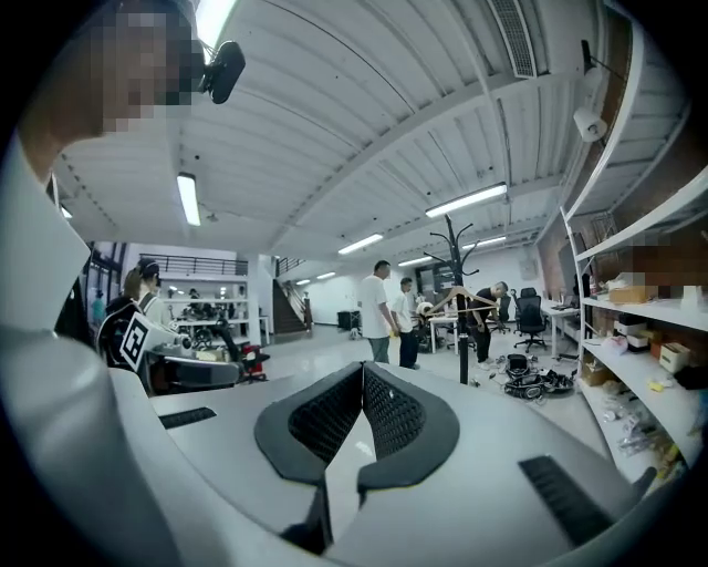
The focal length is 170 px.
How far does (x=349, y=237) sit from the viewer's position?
413.5 centimetres

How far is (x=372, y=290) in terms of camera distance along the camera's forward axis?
73.76 inches

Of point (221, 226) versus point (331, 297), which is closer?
point (221, 226)

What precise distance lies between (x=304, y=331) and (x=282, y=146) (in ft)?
18.29

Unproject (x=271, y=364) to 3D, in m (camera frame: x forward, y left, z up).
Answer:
(3.090, 1.864, -1.753)

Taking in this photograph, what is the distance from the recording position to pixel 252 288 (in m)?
3.54

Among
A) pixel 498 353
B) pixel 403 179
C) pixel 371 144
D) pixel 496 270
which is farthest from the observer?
pixel 496 270

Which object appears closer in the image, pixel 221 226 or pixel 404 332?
pixel 404 332

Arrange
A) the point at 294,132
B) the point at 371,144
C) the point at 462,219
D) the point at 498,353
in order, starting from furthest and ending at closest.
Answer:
the point at 462,219 > the point at 498,353 > the point at 371,144 > the point at 294,132

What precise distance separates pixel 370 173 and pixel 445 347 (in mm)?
3772

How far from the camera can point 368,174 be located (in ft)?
6.62

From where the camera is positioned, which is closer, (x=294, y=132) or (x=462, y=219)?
(x=294, y=132)

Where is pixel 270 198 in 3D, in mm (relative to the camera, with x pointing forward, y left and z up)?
(2300, 1410, 1322)

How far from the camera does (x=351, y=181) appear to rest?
6.041 ft

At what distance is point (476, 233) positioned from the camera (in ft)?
13.30

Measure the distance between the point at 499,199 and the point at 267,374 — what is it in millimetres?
5154

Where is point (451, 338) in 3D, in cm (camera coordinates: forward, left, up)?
(358.0, -220.2, -133.8)

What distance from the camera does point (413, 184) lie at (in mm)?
2241

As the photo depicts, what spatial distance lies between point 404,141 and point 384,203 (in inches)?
57.71

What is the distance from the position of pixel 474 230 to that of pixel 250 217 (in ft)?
17.56

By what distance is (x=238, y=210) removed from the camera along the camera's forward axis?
7.973ft

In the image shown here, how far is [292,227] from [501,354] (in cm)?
462.1

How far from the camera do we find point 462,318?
35.93 inches
